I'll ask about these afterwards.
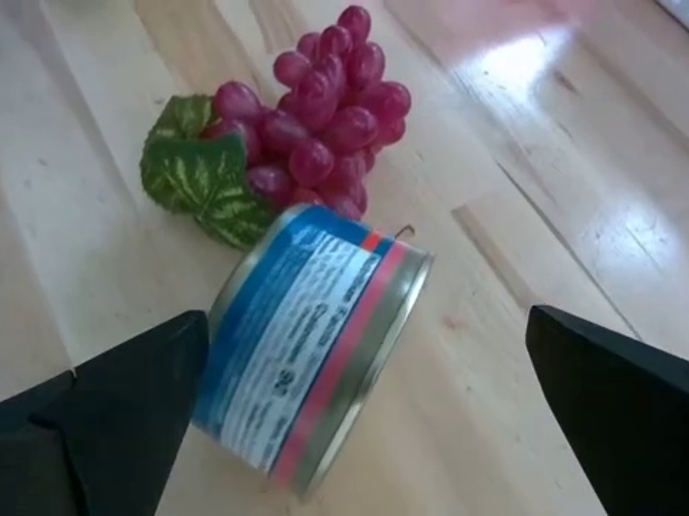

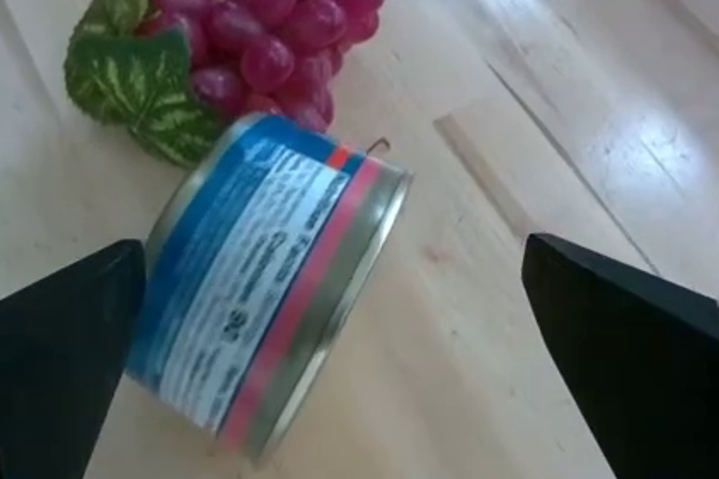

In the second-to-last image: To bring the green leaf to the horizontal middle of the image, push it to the right.
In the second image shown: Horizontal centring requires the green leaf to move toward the right.
